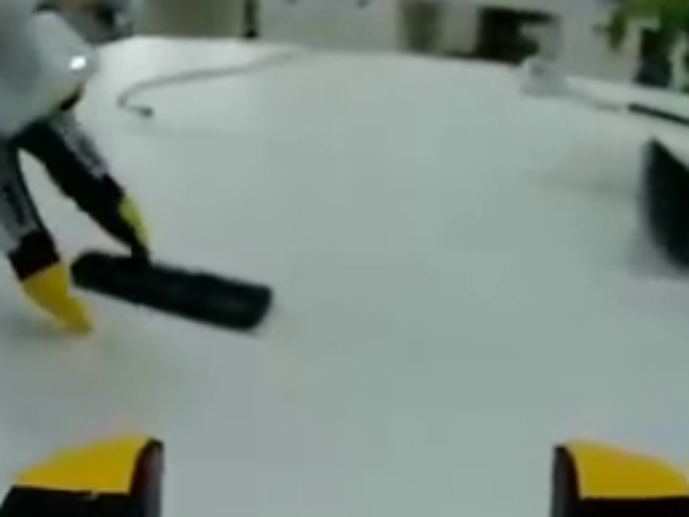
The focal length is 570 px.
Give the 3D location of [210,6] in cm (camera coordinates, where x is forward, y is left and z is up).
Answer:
(309.4, 81.2, 148.7)

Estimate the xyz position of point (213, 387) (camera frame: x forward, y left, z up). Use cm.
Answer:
(30.5, 7.2, -7.3)

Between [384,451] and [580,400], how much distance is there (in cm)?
11.6

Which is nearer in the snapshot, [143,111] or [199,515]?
[199,515]

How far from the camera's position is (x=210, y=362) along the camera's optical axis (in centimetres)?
32.1

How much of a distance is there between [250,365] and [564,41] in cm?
244.8

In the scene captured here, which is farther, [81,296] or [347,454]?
[81,296]

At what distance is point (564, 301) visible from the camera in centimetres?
37.9

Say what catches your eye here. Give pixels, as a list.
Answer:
- cable (191, 76)

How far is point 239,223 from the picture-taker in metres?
0.467

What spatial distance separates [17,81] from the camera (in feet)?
0.871

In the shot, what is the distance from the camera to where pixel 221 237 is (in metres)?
0.446

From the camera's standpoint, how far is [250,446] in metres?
0.271

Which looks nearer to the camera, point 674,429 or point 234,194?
point 674,429

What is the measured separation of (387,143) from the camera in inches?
25.40

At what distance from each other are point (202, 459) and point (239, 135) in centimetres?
46.6

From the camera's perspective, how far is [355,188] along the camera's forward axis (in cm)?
53.4

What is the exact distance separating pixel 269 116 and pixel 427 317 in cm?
44.7
